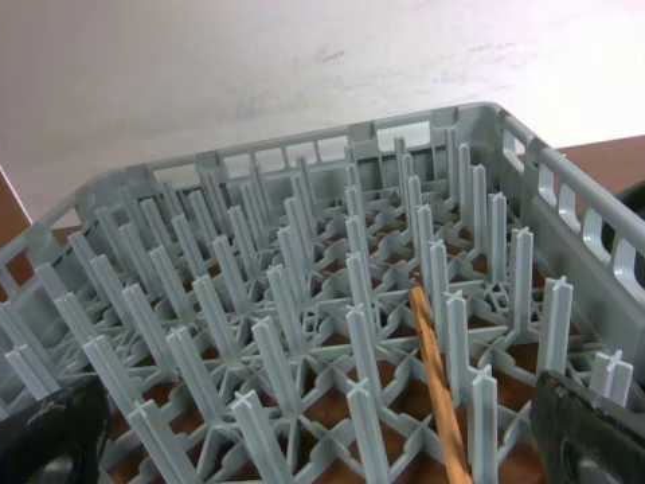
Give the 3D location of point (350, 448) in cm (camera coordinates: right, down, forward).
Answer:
(1.6, 12.2, 25.7)

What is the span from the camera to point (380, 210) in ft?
1.616

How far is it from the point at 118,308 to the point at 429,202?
0.332 meters

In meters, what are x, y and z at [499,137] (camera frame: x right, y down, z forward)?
(0.180, -0.106, 0.444)

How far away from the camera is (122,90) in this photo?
582mm

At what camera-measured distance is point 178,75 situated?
0.568m

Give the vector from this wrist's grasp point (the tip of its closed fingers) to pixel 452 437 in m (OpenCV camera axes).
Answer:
(0.070, 0.070, 0.136)

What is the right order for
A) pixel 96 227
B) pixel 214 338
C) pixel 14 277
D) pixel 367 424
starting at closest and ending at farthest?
1. pixel 367 424
2. pixel 214 338
3. pixel 14 277
4. pixel 96 227

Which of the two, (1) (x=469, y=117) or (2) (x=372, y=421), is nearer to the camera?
(2) (x=372, y=421)

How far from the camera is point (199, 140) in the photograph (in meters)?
0.611

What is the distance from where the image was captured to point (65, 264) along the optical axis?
446 mm

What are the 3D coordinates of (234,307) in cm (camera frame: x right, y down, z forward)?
(-7.9, 5.9, 39.2)

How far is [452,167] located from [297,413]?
0.327 metres

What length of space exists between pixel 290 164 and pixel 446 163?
186mm

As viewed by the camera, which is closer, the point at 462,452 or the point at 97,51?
the point at 462,452

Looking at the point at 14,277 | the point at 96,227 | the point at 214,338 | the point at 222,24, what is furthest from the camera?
the point at 222,24

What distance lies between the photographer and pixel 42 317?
38.2 cm

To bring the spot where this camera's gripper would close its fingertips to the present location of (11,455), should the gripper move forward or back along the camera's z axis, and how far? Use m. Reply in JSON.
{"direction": "back", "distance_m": 0.028}

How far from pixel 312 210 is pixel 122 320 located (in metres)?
0.232

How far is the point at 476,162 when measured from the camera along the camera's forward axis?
0.488 m

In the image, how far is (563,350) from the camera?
239mm

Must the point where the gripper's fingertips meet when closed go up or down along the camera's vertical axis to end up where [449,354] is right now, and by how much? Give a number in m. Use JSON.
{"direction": "down", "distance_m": 0.030}

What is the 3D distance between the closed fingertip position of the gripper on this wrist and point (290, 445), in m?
0.185

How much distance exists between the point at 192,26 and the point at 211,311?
394 millimetres

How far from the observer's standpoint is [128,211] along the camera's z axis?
21.23 inches

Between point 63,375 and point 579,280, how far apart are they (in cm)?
40.4

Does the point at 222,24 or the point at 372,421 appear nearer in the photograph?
the point at 372,421
